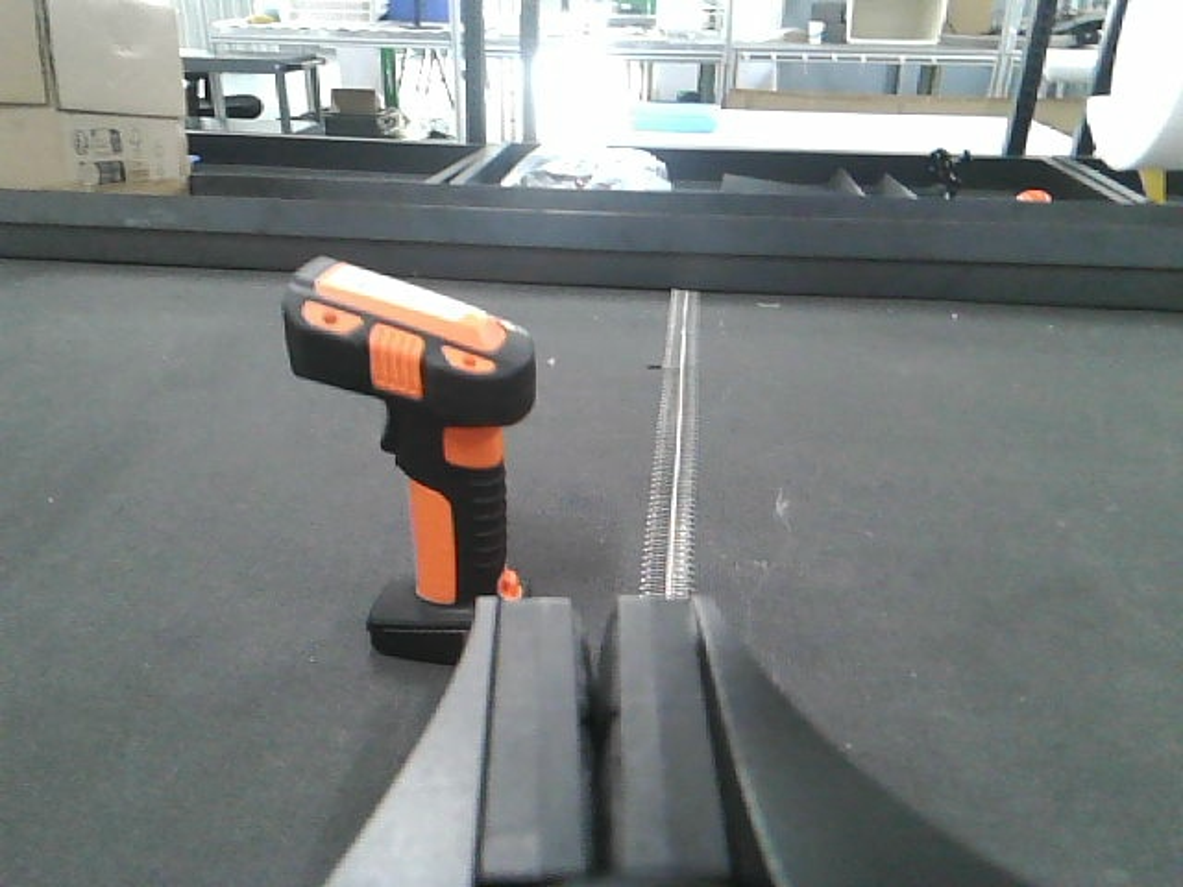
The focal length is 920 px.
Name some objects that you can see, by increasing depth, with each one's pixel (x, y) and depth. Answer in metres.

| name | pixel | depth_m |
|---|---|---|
| orange black handheld scanner | [450, 374] | 0.372 |
| cardboard box | [39, 146] | 1.014 |
| cardboard box | [104, 56] | 1.067 |
| clear plastic bag | [605, 169] | 1.662 |

